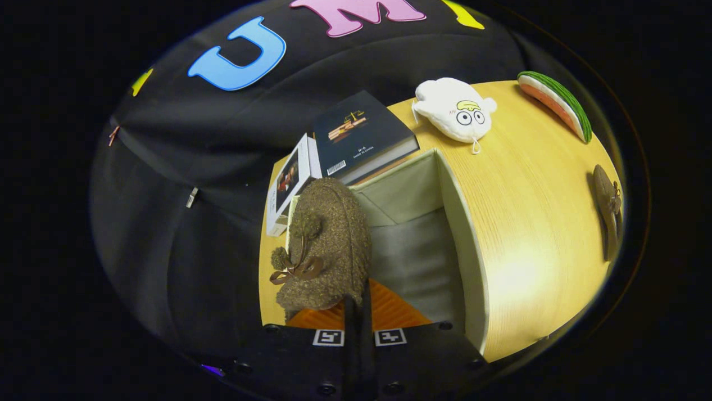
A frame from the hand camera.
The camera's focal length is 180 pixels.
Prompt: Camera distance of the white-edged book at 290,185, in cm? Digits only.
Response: 41.2

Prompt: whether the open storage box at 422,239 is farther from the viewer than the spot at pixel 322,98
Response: no

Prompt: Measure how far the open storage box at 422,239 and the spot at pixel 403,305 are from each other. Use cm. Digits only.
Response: 21.0

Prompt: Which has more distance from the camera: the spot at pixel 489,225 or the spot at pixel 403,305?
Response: spot at pixel 489,225

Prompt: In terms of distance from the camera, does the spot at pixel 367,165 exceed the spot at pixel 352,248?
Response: yes

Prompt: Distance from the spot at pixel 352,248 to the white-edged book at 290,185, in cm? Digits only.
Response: 33.5

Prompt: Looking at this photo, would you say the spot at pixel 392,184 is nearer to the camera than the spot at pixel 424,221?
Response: yes

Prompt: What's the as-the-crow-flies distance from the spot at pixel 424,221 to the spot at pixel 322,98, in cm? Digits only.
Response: 56.7

